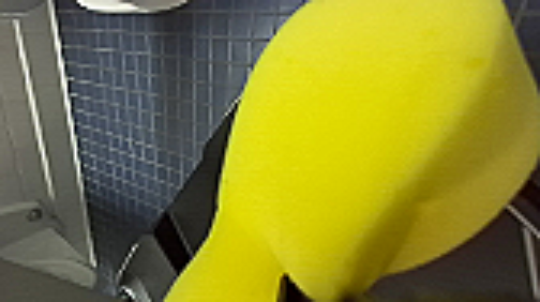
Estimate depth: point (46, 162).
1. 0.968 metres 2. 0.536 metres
1

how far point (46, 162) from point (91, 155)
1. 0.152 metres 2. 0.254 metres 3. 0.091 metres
1

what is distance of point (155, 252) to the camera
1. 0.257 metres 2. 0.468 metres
2

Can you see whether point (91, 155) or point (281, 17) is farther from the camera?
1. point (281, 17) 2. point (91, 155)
2

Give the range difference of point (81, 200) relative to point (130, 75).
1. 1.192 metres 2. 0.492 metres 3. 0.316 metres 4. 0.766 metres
3

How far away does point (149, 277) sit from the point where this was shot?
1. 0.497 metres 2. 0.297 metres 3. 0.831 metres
1

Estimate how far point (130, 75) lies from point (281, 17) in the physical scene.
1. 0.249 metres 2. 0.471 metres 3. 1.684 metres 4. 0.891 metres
2

